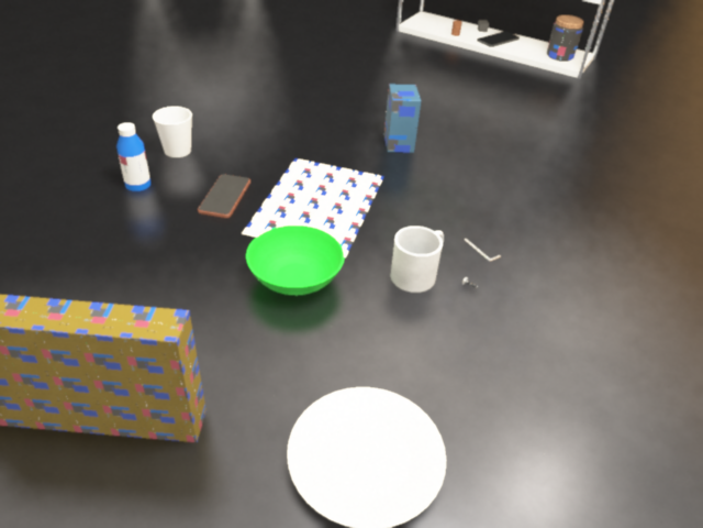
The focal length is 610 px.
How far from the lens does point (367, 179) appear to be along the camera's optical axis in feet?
4.433

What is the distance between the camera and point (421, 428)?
2.798 ft

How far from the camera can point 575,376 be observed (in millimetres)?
956

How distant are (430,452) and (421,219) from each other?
550mm

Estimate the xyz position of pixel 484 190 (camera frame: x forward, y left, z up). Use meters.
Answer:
(1.344, -0.294, 0.161)

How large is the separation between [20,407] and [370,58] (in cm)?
142.7

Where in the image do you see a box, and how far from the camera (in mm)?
[402,118], 1392 mm

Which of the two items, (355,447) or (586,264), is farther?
(586,264)

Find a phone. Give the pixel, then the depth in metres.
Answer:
(224,196), 1.260 metres

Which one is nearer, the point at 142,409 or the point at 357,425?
the point at 142,409

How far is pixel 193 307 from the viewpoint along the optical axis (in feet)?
3.366

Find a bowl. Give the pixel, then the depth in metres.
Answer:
(294,259), 1.125 metres

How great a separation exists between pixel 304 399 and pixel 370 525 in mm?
216

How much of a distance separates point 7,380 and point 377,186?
2.666ft

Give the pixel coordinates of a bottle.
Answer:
(132, 158)

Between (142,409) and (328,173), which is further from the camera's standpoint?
(328,173)

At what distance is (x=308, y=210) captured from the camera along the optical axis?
49.28 inches

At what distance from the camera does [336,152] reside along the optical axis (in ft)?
4.705

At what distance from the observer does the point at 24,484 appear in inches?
30.46

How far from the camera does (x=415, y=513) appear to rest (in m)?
0.754

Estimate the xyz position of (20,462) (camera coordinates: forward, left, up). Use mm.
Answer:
(796, 433, -259)
